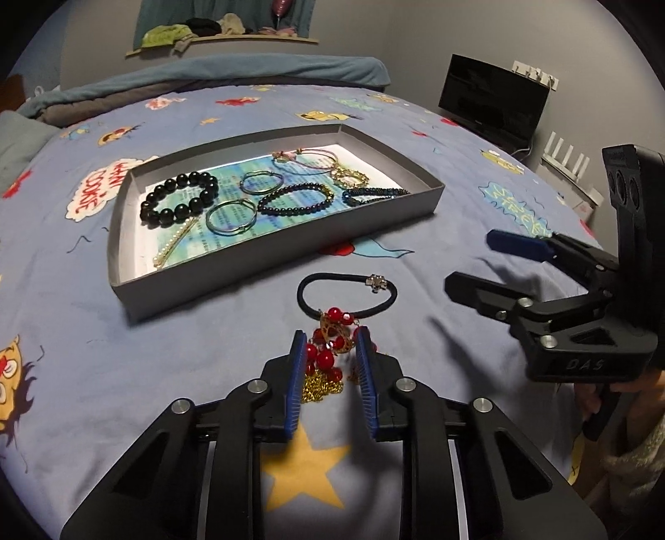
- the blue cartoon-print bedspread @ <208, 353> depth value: 5.0 inches
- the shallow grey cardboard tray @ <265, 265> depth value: 6.5 inches
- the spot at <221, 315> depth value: 5.6 inches
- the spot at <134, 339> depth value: 4.7 inches
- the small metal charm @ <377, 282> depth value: 6.7 inches
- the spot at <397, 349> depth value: 5.6 inches
